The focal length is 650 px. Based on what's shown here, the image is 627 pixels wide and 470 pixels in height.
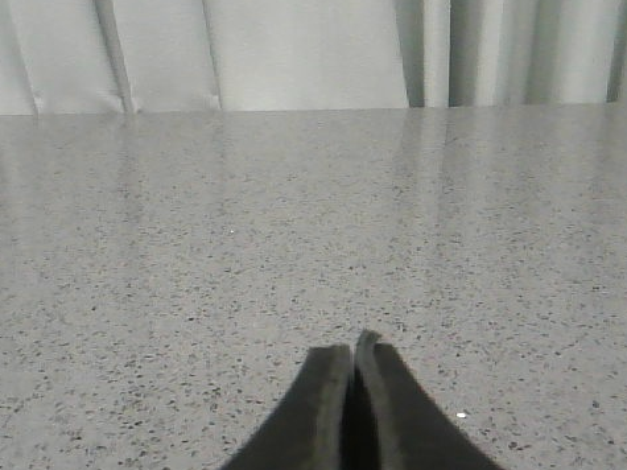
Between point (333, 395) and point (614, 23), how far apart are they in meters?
0.657

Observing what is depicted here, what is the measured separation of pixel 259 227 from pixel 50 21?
35.7cm

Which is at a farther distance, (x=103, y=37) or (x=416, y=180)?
(x=103, y=37)

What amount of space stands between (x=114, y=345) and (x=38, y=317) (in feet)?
0.153

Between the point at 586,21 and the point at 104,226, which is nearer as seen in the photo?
the point at 104,226

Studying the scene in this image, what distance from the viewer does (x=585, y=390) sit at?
0.242 meters

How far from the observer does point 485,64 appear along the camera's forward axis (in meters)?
0.655

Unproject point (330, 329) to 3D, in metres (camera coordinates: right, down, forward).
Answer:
(0.008, 0.042, 0.286)

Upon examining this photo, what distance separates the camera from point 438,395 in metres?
0.242

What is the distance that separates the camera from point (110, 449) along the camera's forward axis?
0.730 feet

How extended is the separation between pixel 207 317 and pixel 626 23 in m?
0.569

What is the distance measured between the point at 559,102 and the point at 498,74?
0.249ft

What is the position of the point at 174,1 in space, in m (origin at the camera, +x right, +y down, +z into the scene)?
(-0.125, -0.212, 0.606)

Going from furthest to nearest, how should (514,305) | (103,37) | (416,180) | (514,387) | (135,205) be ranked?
(103,37) → (416,180) → (135,205) → (514,305) → (514,387)

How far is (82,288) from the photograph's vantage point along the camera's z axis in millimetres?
327

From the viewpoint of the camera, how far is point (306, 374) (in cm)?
10.2

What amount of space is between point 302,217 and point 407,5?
0.312m

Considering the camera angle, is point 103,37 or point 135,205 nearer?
point 135,205

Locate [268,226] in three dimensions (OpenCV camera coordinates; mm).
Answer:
(-27, -5, 393)

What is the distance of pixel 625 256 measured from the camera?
342 mm

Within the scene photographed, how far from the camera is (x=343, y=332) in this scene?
0.284 m

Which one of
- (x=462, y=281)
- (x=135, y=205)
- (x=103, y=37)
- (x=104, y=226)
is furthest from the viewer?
(x=103, y=37)

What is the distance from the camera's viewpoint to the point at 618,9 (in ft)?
2.062
